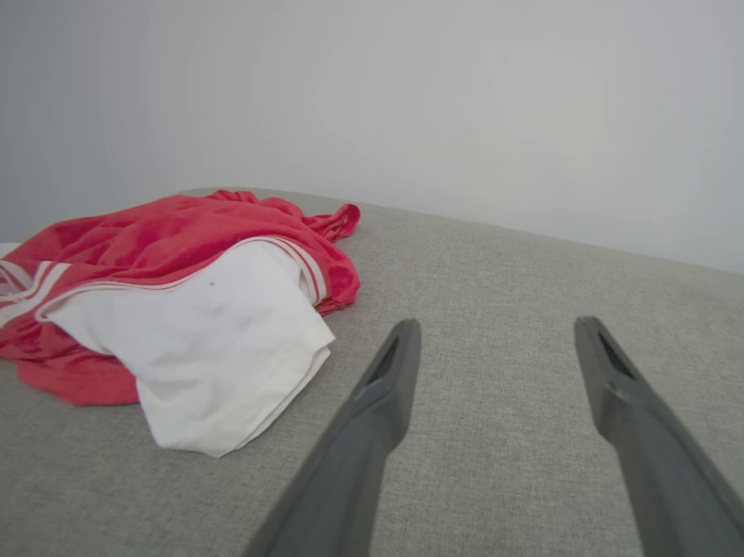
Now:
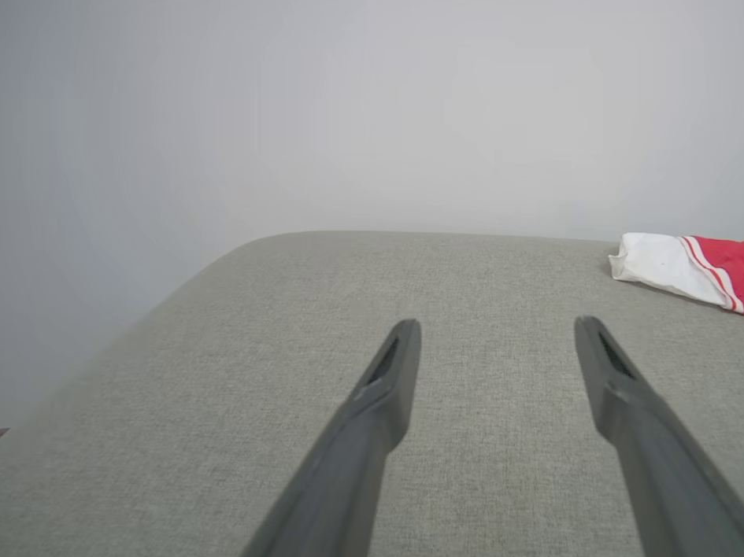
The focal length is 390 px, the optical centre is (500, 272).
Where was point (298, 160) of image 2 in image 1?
[250, 104]
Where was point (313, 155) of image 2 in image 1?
[268, 101]
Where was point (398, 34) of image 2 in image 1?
out of view
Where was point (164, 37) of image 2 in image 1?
out of view
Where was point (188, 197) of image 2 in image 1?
[121, 130]
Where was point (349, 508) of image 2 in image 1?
on the gripper
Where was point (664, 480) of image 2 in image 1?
on the gripper
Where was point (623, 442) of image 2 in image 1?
on the gripper
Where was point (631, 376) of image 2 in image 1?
on the gripper
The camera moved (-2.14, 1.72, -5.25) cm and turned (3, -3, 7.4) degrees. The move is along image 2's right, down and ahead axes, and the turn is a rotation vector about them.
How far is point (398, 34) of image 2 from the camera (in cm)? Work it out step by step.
Same point in image 1: out of view, so can't triangulate
Depth by eye: about 50.7 cm
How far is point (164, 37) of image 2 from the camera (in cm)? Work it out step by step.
Same point in image 1: out of view, so can't triangulate
Depth by eye: about 48.3 cm
